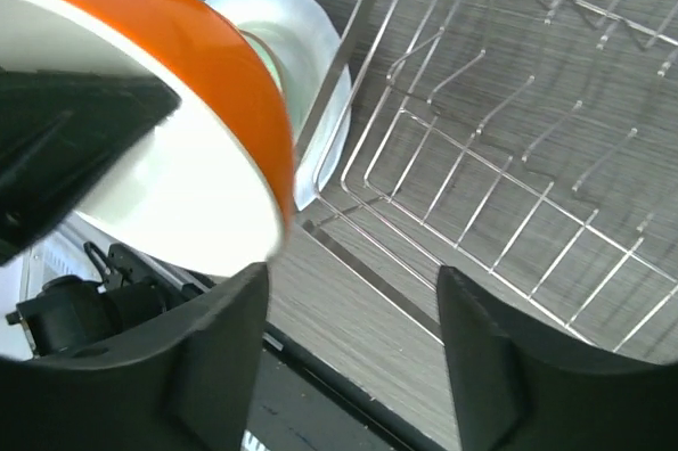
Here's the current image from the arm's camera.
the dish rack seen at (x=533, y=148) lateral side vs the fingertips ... right
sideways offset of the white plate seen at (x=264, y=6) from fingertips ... 76 millimetres to the left
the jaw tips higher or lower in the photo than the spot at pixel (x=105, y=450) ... higher
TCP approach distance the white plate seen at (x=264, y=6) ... 284 millimetres
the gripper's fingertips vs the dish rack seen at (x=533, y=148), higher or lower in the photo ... lower
